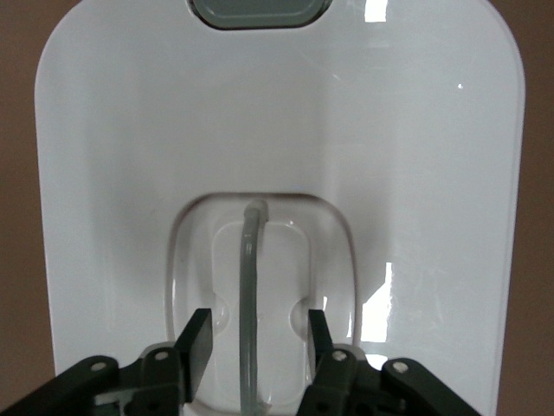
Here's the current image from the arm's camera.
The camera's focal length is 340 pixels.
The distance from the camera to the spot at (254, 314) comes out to eighteen centimetres.
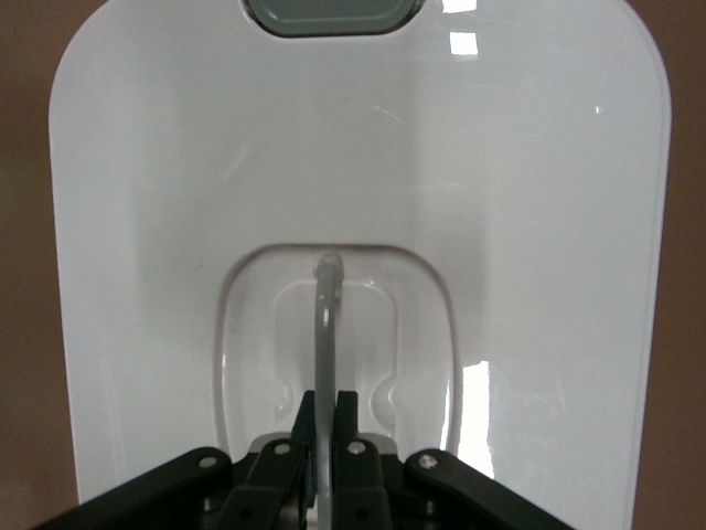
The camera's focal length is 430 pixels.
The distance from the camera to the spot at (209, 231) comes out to seventeen centimetres.
